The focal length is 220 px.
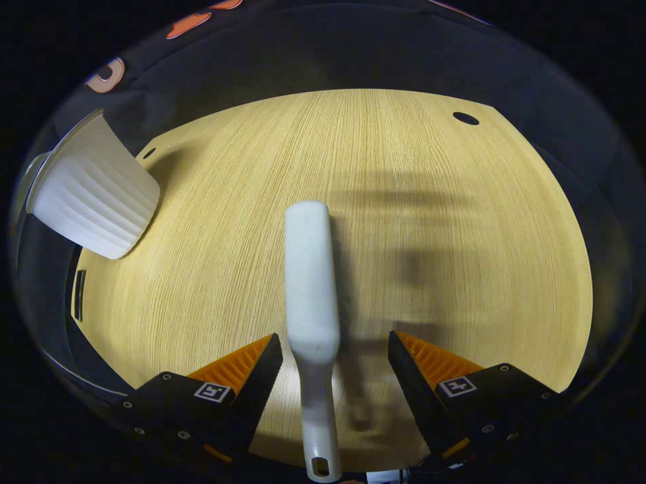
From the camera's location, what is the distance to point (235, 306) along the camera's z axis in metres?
0.176

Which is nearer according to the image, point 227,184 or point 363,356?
point 363,356

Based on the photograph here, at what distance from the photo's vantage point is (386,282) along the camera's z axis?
166mm

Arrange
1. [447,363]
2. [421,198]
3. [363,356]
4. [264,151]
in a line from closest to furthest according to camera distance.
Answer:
1. [447,363]
2. [363,356]
3. [421,198]
4. [264,151]

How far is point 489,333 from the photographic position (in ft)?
0.425

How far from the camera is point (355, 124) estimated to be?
271 millimetres

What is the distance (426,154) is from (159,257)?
351 mm

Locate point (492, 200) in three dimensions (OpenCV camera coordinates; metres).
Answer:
(0.180, -0.056, 0.184)

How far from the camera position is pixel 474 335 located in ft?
0.436

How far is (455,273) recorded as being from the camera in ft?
0.518

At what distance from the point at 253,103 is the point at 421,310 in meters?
0.524

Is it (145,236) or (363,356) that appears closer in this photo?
(363,356)

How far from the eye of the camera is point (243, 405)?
0.065m

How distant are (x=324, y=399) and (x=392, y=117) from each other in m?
0.378

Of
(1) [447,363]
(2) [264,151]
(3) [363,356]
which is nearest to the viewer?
(1) [447,363]

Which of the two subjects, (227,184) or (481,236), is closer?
(481,236)

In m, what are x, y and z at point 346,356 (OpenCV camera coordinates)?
(0.018, 0.097, 0.145)

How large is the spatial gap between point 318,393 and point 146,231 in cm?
32.1

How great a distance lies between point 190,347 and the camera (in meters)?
0.163

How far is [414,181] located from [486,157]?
0.448 feet

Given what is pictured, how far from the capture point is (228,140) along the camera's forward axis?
1.008 feet

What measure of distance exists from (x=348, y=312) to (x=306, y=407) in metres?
0.087

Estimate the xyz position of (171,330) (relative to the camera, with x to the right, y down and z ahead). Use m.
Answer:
(-0.160, 0.100, 0.174)
